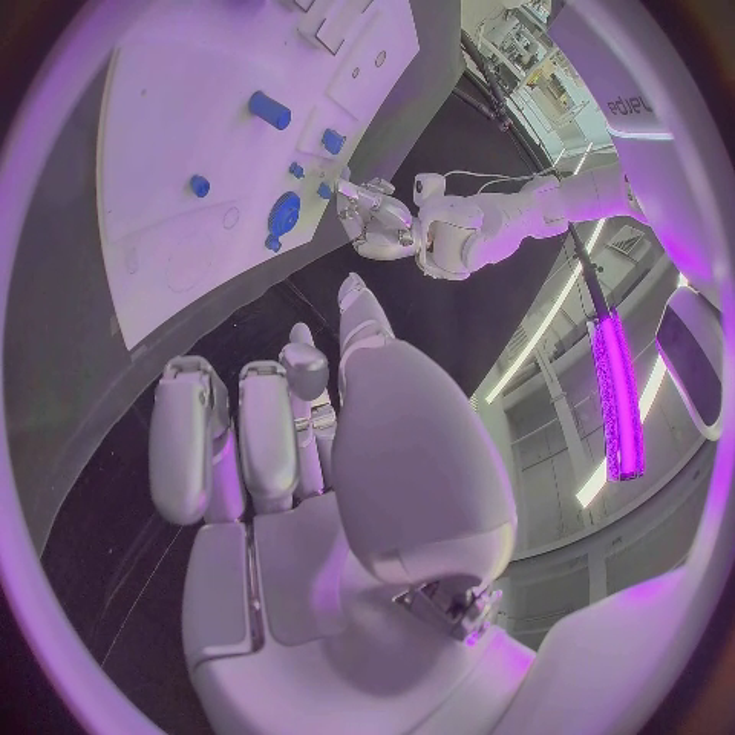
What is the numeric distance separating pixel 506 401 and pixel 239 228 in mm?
2947

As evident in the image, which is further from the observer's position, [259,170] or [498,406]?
[498,406]

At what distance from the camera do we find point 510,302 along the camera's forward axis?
102.8 cm

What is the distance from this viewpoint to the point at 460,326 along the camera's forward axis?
109.4 centimetres

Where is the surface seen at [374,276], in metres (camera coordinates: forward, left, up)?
(1.045, -0.074, 0.386)

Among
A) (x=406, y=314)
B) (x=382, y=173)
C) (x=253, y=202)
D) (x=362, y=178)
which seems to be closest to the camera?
(x=253, y=202)

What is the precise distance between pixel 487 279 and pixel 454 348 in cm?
38.1

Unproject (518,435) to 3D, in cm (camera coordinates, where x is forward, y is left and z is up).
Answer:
(220.5, -209.2, -72.2)

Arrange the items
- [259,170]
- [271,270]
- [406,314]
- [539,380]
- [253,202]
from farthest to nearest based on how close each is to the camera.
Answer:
[539,380] → [406,314] → [271,270] → [253,202] → [259,170]

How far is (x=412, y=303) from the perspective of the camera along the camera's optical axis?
1.082 metres

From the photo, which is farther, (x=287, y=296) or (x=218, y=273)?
(x=287, y=296)

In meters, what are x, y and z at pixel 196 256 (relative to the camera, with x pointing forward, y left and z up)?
(0.171, 0.179, 0.098)

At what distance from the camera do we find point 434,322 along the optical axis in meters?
1.102

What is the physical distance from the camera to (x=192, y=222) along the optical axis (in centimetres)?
13.9

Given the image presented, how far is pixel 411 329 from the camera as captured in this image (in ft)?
3.695

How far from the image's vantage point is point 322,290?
973mm

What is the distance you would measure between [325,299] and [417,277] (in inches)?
19.31

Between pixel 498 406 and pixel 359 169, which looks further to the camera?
pixel 498 406

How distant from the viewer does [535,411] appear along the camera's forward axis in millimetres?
2073

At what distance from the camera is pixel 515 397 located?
2.195 m

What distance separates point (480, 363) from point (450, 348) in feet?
0.730

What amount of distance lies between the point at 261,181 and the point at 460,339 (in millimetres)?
1160

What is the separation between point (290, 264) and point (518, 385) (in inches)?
114.27
